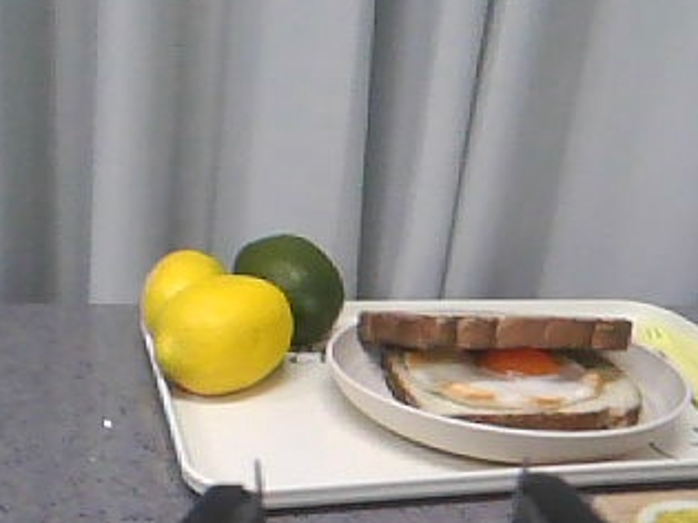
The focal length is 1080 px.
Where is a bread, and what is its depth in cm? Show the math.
Position in the image: (413, 331)
Opposite edges: (357, 329), (630, 335)
Apparent size = √((630 - 357)² + (335 - 329)²) = 273 px
Real size ≈ 15.2 cm
Depth = focal length · real size / apparent size = 1080 · 15.2 / 273 = 60.1 cm
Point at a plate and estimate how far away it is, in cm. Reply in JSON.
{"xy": [659, 377], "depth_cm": 61.7}
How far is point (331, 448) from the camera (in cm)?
54.0
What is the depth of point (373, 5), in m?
0.730
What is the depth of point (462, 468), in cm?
52.9
